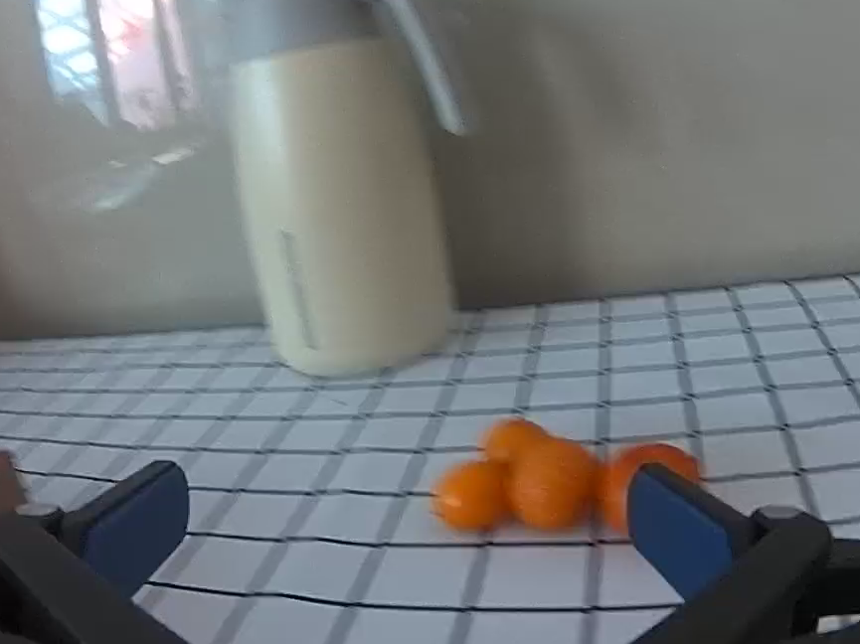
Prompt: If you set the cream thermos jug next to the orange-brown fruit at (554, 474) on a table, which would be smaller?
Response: the orange-brown fruit

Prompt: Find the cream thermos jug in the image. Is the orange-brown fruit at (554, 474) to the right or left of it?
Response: right

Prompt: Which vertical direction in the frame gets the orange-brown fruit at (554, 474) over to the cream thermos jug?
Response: up

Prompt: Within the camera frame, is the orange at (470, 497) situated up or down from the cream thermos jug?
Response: down

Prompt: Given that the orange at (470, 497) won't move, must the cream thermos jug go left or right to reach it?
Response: right

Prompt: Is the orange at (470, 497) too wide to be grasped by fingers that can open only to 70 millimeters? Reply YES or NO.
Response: NO

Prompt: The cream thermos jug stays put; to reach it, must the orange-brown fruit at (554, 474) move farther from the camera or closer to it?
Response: farther

